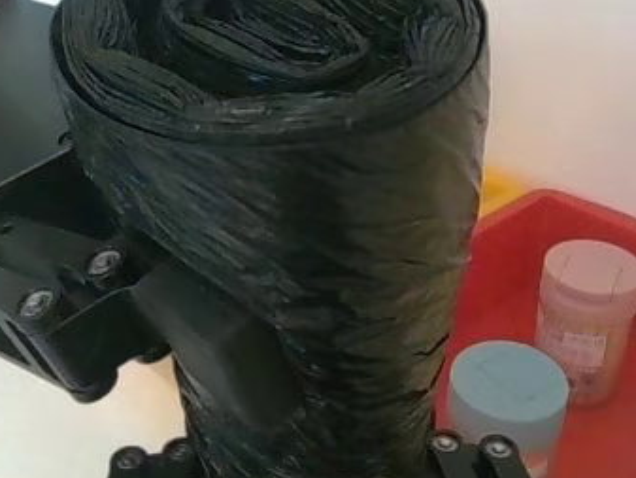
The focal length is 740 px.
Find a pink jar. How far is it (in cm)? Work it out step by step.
Position in the image: (591, 282)
Edges: (570, 401), (598, 243)
Span in pixels = √((598 - 570)² + (401 - 243)²) = 160 px
Real span ≈ 8.7 cm
Distance = focal length · real span / span in pixels = 740 · 8.7 / 160 = 40.2 cm
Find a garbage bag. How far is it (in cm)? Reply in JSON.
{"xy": [272, 76], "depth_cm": 9.7}
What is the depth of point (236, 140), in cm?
7.1
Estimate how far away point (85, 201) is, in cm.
11.9
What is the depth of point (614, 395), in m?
0.41
